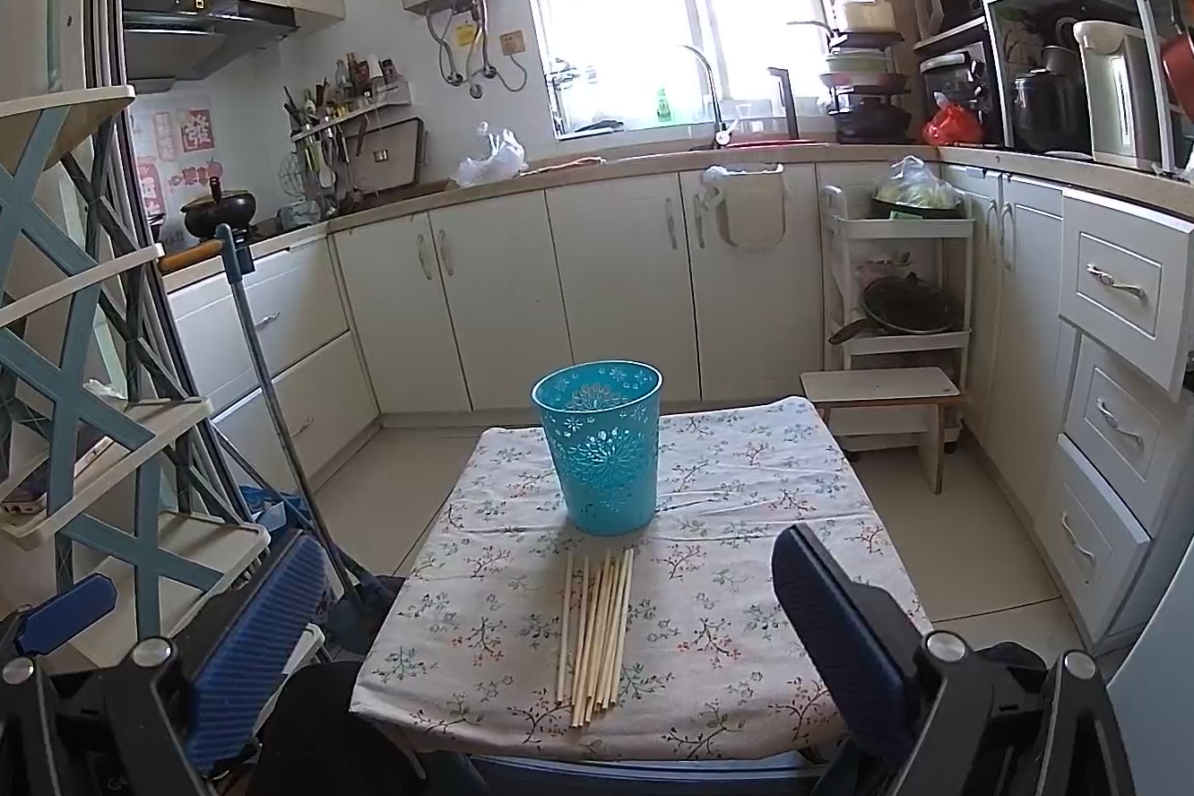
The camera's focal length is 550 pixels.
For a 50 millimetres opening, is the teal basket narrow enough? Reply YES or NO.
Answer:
NO.
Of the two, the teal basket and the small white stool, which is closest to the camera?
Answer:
The teal basket.
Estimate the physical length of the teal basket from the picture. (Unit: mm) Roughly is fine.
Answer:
195 millimetres.
